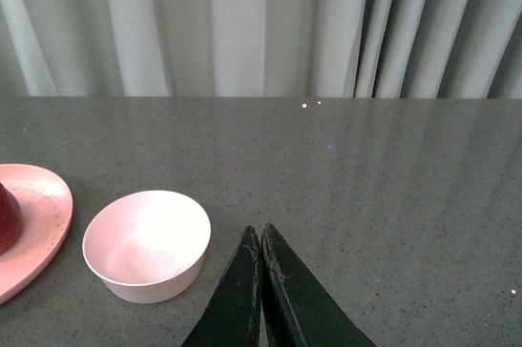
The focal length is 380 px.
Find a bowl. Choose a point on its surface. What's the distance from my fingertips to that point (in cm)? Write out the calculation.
Where the fingertips would meet: at (259, 235), depth: about 10.0 cm
Bowl: at (145, 243), depth: about 41.6 cm
Forward = object depth - fingertip depth = 41.6 - 10.0 = 31.6 cm
Right of the fingertips: about -10.0 cm
Down from the fingertips: about 8.0 cm
Total distance = sqrt(forward^2 + right^2 + down^2) = sqrt(31.6^2 + (-10.0)^2 + 8.0^2) = 34.1 cm
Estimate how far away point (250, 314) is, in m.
0.068
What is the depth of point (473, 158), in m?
0.554
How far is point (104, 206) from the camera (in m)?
0.473
